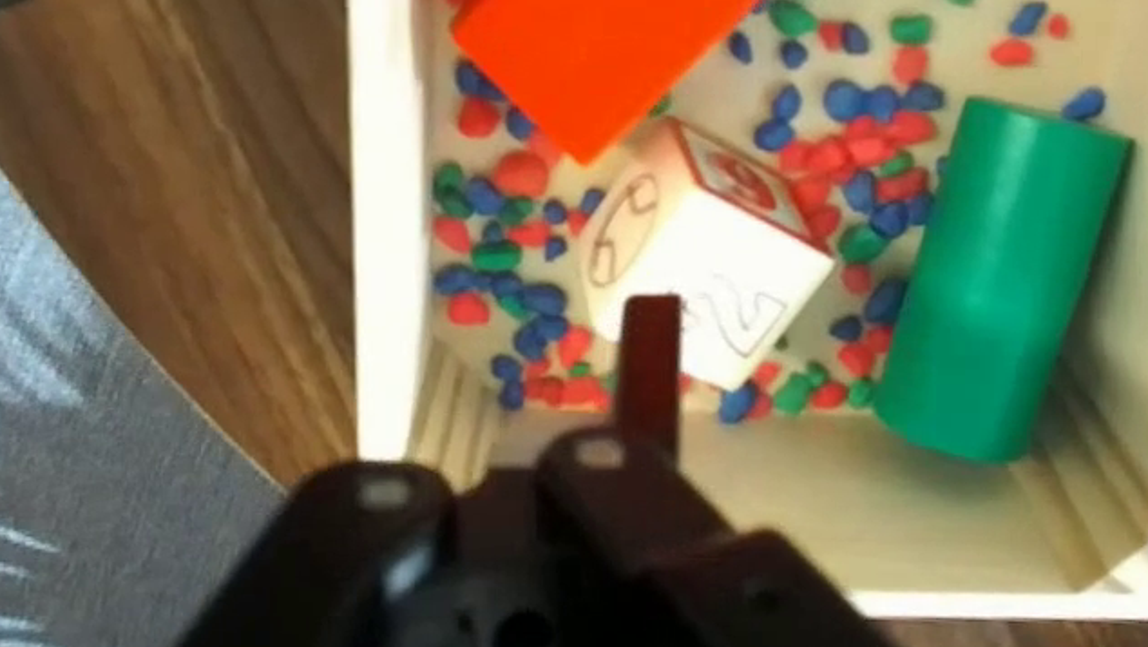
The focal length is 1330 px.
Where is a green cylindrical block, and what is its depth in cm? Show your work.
Location: (1005, 281)
Edge pixels: (940, 454), (1053, 115)
Size in pixels = √((1053 - 940)² + (454 - 115)²) = 357 px
Physical size ≈ 6.4 cm
Distance = focal length · physical size / size in pixels = 1330 · 6.4 / 357 = 23.8 cm
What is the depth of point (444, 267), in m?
0.250
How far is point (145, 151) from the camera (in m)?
0.240
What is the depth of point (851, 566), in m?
0.223
